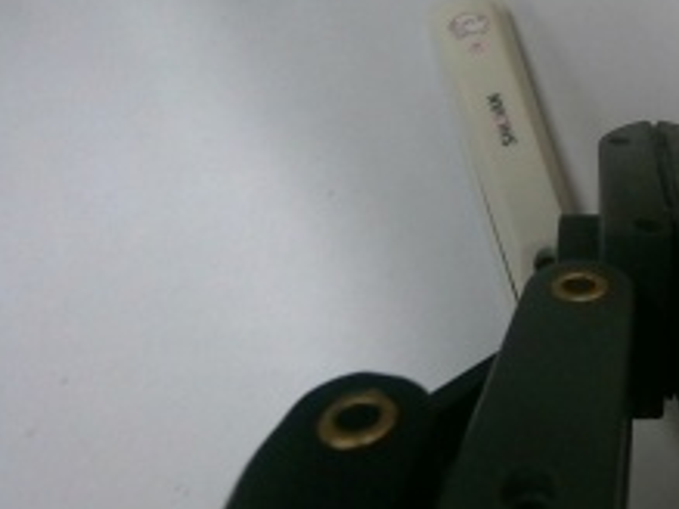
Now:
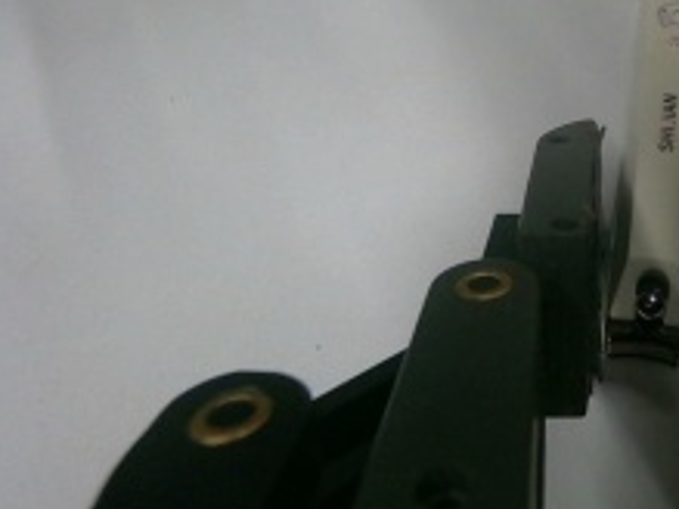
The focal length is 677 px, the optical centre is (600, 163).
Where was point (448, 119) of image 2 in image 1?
[224, 135]
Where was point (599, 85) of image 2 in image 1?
[378, 98]
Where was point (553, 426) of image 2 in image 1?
hidden
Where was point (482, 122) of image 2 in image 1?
[258, 137]
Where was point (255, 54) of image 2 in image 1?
[35, 77]
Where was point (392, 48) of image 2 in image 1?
[177, 68]
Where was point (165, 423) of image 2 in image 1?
on the gripper
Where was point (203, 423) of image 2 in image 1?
on the gripper
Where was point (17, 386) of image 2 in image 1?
out of view
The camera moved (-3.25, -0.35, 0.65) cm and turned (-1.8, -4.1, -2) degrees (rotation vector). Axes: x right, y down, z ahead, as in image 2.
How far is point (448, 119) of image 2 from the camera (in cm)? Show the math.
Match in image 1: (224, 135)
Lens distortion: small
Corrected for the turn = (224, 135) rotated by (1.8, 4.1, 2) degrees = (286, 103)
Shift in x = 286 - 448 = -162 px
Pixels from centre = 286 - 600 = -314 px
Depth = (focal length * move right - pixels from centre * move ahead) / shift = (677 * (-3.25) - (-314) * 0.65) / (-162) = (-2200.25 - (-204.1)) / (-162) = -1996.15 / (-162) = 12.3 cm
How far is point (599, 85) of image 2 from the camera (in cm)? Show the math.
Match in image 1: (378, 98)
Lens distortion: small
Corrected for the turn = (378, 98) rotated by (1.8, 4.1, 2) degrees = (433, 71)
Shift in x = 433 - 599 = -166 px
Pixels from centre = 433 - 600 = -167 px
Depth = (focal length * move right - pixels from centre * move ahead) / shift = (677 * (-3.25) - (-167) * 0.65) / (-166) = (-2200.25 - (-108.55)) / (-166) = -2091.7 / (-166) = 12.6 cm
